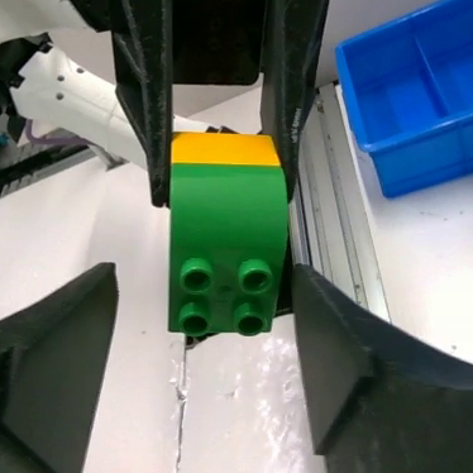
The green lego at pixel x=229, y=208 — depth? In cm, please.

13.3 centimetres

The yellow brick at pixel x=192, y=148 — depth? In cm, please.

14.7 centimetres

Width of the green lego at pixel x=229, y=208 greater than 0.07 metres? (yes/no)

no

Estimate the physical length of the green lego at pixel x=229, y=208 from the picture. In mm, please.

50 millimetres

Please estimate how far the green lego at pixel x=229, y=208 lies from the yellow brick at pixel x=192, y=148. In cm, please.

2.5 centimetres

